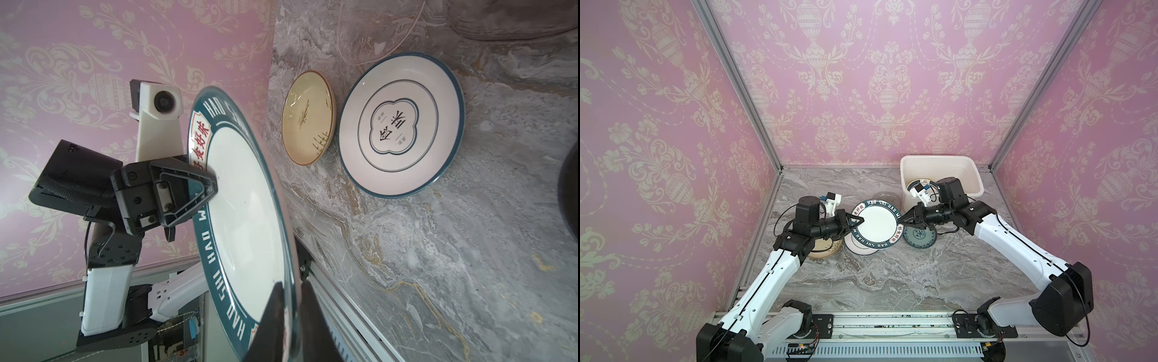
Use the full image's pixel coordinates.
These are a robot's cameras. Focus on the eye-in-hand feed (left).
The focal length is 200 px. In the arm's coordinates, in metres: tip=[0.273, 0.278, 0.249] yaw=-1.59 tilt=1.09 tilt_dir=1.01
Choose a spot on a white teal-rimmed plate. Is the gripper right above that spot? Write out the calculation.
White teal-rimmed plate: at (403, 125)
Where the gripper would land: (475, 226)
Offset right in the image ≈ -0.073 m
Offset up in the image ≈ 0.117 m
Image right, in the arm's axes = (cos(yaw), sin(yaw)) = (cos(-1.59), sin(-1.59)) = (-0.019, -1.000)
Image up, in the arm's axes = (-sin(yaw), cos(yaw)) = (1.000, -0.019)
Move = offset right × image right + offset up × image up = -0.073 × (-0.019, -1.000) + 0.117 × (1.000, -0.019) = (0.118, 0.071) m
Goal = tip + move = (0.273, 0.278) + (0.118, 0.071) = (0.391, 0.349) m
Distance to move = √(0.118² + 0.071²) = 0.138 m
Lined up (within 0.02 m)? 0.138 ≥ 0.02, so no
